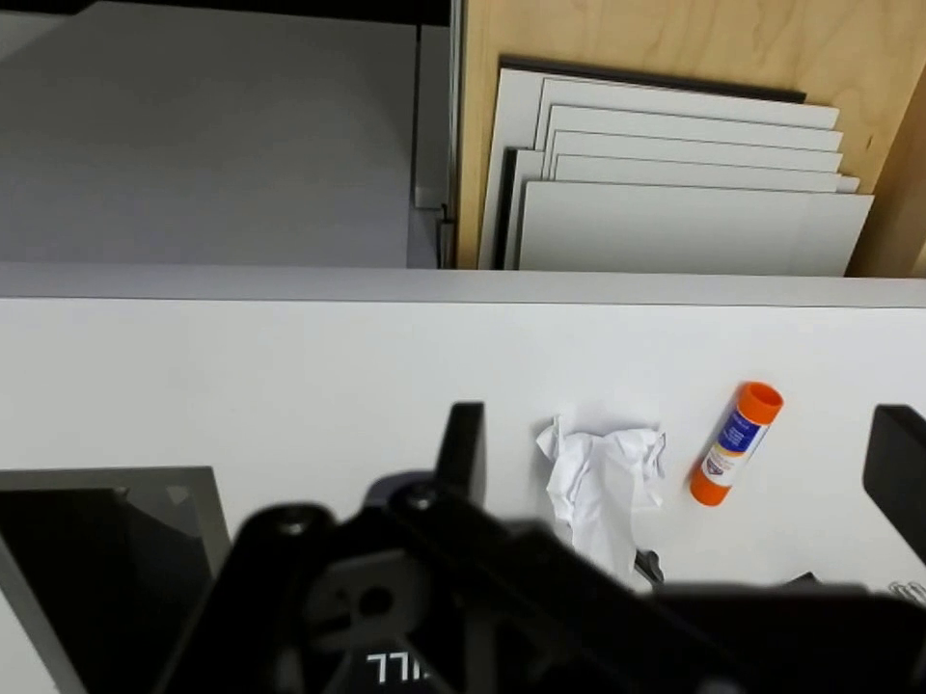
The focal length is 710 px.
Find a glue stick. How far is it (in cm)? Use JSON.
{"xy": [760, 401], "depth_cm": 47.8}
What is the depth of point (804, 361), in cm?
49.1
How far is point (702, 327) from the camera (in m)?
0.46
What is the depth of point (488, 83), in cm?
49.0
